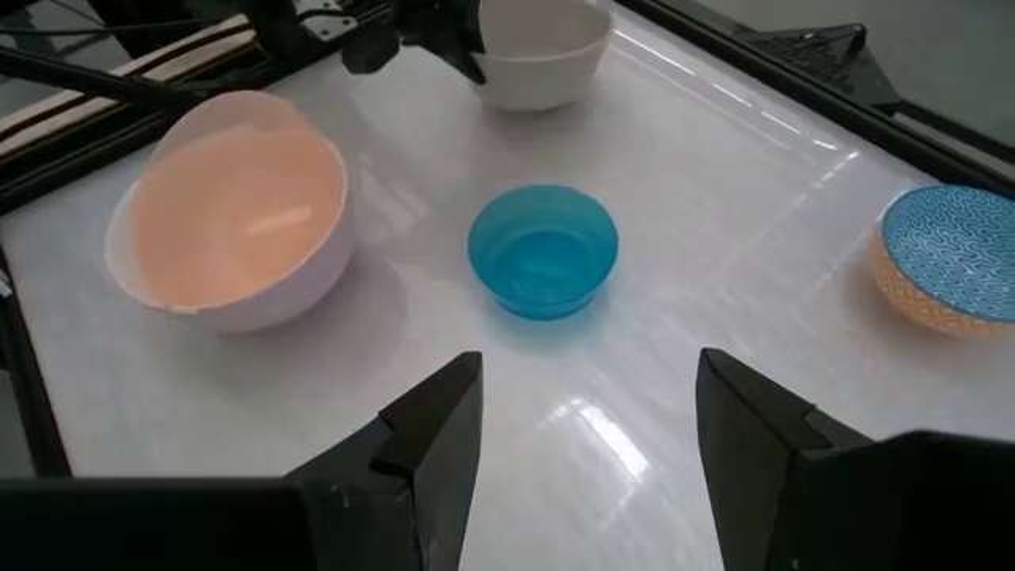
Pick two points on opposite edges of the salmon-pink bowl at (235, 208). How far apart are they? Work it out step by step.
Real size ≈ 18.7 cm
Opposite edges: (150, 158), (334, 284)
Apparent size = √((334 - 150)² + (284 - 158)²) = 223 px
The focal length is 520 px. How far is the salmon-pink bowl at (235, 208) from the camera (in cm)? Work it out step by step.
Distance from the camera = focal length × real size / apparent size = 520 × 18.7 / 223 = 43.6 cm
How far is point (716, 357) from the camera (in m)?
0.092
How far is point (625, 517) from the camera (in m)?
0.351
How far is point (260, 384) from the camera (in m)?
0.425
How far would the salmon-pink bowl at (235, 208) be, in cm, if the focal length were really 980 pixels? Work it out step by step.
Distance from the camera = focal length × real size / apparent size = 980 × 18.7 / 223 = 82.2 cm
